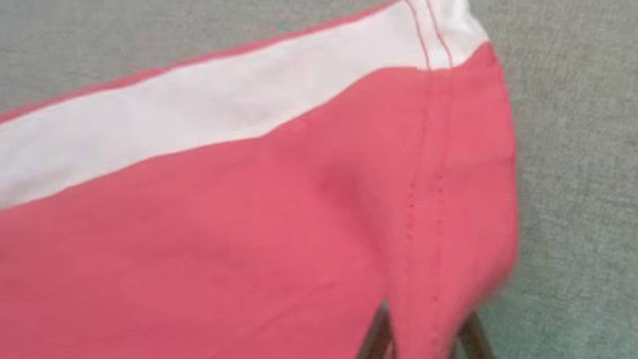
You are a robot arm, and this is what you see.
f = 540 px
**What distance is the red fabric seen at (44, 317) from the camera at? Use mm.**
Roughly 151 millimetres.

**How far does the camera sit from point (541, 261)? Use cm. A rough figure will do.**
Roughly 13 centimetres.

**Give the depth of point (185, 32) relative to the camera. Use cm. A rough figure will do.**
Roughly 23 centimetres.

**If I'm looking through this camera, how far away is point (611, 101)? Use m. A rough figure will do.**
Roughly 0.16 metres.

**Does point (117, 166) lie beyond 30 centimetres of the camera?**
No.

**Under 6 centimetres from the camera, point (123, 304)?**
No.

